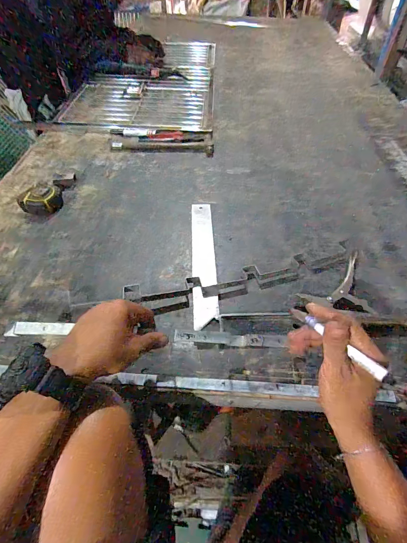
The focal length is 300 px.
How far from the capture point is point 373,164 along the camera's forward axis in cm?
82.3

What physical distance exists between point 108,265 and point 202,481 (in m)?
0.845

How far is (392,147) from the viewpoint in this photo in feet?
2.886

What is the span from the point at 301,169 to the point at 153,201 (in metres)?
0.402

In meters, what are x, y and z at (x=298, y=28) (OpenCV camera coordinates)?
(0.596, -1.528, 1.857)

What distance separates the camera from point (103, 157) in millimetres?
811

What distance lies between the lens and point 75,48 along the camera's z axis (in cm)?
116.6

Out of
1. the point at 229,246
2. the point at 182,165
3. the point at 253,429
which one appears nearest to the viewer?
the point at 229,246

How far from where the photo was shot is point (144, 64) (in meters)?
1.170

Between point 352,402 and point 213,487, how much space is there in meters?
0.886

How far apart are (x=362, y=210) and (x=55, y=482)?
2.381 feet

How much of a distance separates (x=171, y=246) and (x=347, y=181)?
494mm

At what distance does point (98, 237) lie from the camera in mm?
607

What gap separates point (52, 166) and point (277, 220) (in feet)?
1.959

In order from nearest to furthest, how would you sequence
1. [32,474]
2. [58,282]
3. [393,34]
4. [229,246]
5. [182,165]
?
1. [32,474]
2. [58,282]
3. [229,246]
4. [182,165]
5. [393,34]

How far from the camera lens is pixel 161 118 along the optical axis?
3.318ft

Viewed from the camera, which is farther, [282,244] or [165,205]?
[165,205]

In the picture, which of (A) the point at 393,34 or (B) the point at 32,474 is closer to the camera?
(B) the point at 32,474

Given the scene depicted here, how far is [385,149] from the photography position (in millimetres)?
882

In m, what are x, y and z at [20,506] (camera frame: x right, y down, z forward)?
(-0.149, 0.191, 0.241)

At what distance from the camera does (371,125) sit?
3.296ft

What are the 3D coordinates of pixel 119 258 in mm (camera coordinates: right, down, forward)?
(-163, -25, 572)

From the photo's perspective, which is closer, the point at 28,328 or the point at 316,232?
the point at 28,328
